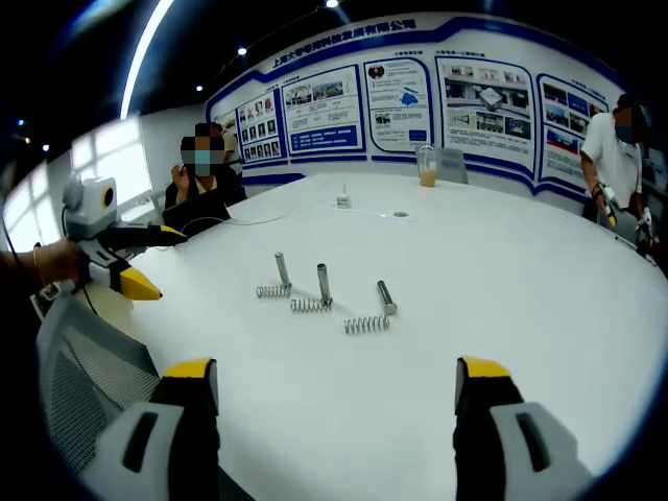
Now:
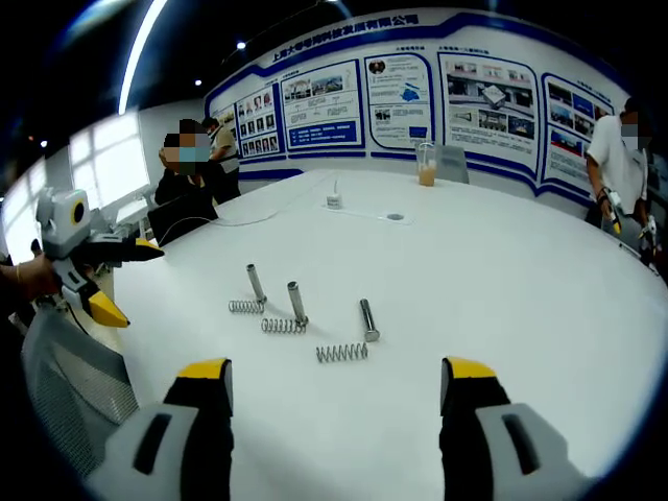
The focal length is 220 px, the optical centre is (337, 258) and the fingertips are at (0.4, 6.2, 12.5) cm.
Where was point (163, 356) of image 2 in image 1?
[185, 342]
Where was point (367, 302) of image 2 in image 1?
[384, 283]
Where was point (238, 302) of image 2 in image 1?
[265, 287]
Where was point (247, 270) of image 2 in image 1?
[276, 258]
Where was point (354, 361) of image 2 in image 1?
[376, 333]
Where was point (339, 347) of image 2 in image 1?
[364, 319]
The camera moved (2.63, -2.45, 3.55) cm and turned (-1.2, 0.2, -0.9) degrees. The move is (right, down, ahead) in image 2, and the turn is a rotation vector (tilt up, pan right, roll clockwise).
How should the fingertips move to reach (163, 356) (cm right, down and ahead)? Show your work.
Same point in image 1: (185, 342)
Lens distortion: too large to triangulate
Depth: about 19.8 cm
Right of the camera: about -22.8 cm
Down from the camera: about 12.9 cm
From the fingertips = (right, down, depth) - fingertips = (-22.8, 12.9, 19.8) - (0.4, 6.2, 12.5) = (-23.2, 6.7, 7.3) cm
Would closing now pinch that exact spot? no
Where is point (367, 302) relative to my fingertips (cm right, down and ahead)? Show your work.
Same point in image 1: (384, 283)
Lens distortion: small
With the camera's turn undone = (384, 283) rotated by (1.2, -0.2, 0.9) degrees = (383, 279)
Disparity in y = 279 - 302 = -23 px
Pixels from centre = 279 - 258 = 21 px
Depth = (focal length * move down - pixels from centre * move ahead) / disparity = (220 * (-2.45) - 21 * 3.55) / (-23) = (-539 - 74.55) / (-23) = -613.55 / (-23) = 26.7 cm
Right of the camera = (x - centre x) * depth / focal length = (367 - 337) * 26.7 / 220 = 3.6 cm
Down from the camera = (y - centre y) * depth / focal length = (302 - 258) * 26.7 / 220 = 5.3 cm
From the fingertips = (right, down, depth) - fingertips = (3.6, 5.3, 26.7) - (0.4, 6.2, 12.5) = (3.2, -0.9, 14.2) cm
Would closing now pinch that exact spot? no
